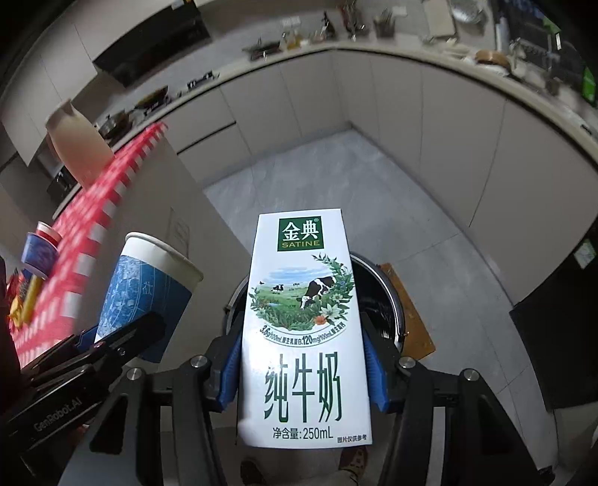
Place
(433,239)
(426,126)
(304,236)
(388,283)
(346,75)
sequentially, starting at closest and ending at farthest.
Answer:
(304,236) → (388,283) → (426,126) → (433,239) → (346,75)

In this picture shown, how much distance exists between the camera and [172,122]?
1.255 metres

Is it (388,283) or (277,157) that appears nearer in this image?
(388,283)

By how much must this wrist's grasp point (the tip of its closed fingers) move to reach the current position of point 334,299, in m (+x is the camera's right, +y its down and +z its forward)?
(0.013, -0.019, -0.033)

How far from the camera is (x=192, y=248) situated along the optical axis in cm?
51.4

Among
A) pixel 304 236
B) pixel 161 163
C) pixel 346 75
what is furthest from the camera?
pixel 346 75

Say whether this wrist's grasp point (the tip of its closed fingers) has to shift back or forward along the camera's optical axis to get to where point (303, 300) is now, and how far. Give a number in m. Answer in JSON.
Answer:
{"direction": "back", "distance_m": 0.032}

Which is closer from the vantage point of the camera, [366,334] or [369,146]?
[366,334]

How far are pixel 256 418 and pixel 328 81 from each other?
1890 mm

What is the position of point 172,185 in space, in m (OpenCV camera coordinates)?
(-0.328, -0.185, 0.502)

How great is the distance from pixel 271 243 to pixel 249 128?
174.7 cm

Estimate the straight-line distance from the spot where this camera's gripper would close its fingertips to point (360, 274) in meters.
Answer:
0.197

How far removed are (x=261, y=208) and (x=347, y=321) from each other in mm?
1436

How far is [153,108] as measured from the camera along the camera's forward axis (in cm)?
127.1

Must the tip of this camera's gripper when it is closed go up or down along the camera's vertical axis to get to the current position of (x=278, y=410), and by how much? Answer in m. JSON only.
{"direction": "down", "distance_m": 0.020}

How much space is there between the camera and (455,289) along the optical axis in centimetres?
84.6

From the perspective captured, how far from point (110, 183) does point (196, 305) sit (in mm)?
301

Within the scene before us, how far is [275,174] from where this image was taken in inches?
63.79

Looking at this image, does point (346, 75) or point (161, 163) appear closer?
point (161, 163)

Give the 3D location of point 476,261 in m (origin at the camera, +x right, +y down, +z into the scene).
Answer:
(0.854, 0.016, 0.874)

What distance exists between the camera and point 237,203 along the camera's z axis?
5.100ft

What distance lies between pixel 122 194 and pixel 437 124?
3.669 feet

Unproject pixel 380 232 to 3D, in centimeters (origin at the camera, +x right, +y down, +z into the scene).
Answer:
(40.5, -12.9, 111.8)

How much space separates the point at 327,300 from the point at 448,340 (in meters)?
0.931

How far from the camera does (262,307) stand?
0.097m

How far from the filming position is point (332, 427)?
0.216 ft

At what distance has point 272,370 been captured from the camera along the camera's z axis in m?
0.080
